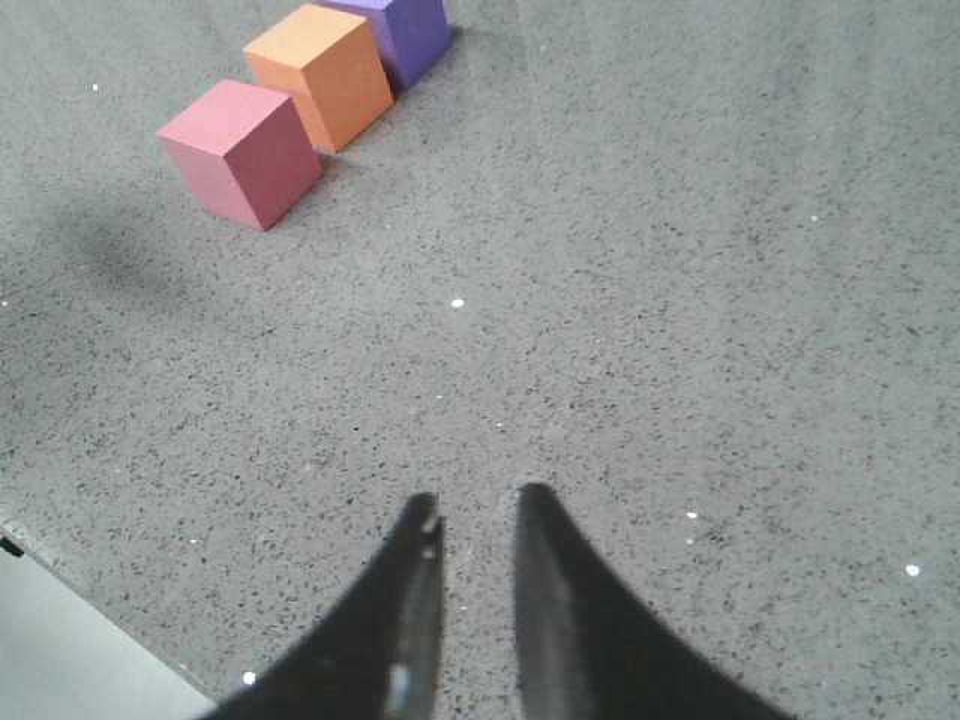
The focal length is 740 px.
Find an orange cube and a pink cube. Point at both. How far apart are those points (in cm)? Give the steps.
Orange cube: pixel (318, 56), depth ≈ 45.5 cm
Pink cube: pixel (237, 146), depth ≈ 41.9 cm
Gap across the image ≈ 7.5 cm
Depth gap = 45.5 − 41.9 = 3.6 cm
Distance = √(gap across the image² + depth gap²) = √(7.5² + 3.6²) = 8.3 cm
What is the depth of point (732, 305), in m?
0.356
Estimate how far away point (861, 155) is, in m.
0.403
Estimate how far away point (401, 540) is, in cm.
9.6
